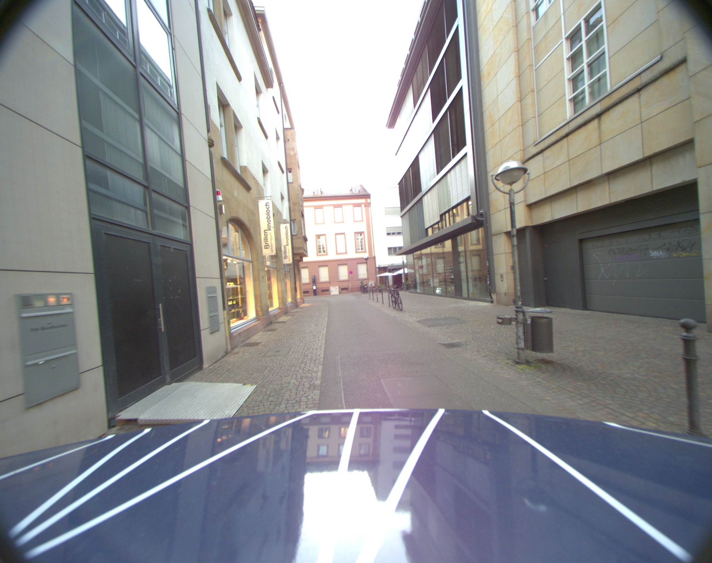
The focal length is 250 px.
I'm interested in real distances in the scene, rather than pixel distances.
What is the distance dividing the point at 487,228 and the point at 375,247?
24.7 m

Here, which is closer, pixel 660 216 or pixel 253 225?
pixel 660 216

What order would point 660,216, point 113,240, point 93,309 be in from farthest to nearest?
point 660,216, point 113,240, point 93,309

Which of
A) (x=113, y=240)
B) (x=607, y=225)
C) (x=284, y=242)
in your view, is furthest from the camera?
(x=284, y=242)

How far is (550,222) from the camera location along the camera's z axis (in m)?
8.43

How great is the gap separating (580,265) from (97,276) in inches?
447

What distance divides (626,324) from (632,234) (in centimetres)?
235

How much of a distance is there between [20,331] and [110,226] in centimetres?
224

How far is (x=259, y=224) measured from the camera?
9681 mm

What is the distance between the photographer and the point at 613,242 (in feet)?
23.3

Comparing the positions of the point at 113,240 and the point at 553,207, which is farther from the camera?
the point at 553,207

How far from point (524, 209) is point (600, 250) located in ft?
8.87

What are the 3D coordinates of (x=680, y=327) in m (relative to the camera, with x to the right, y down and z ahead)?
(7.52, 1.00, 5.82)

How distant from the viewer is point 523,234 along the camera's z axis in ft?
32.2

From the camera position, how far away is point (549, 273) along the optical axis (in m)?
9.22

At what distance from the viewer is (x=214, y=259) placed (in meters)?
5.70

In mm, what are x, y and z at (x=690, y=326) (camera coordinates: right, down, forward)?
(7540, 965, 5660)

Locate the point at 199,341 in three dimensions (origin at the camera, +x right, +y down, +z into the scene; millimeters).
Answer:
(-3008, 1081, 4760)

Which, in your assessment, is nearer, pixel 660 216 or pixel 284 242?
pixel 660 216

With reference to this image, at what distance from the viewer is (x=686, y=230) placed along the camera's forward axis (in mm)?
5656

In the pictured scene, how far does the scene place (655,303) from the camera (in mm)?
6296

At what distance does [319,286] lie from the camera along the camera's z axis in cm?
3487

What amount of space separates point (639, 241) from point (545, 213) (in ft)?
8.67
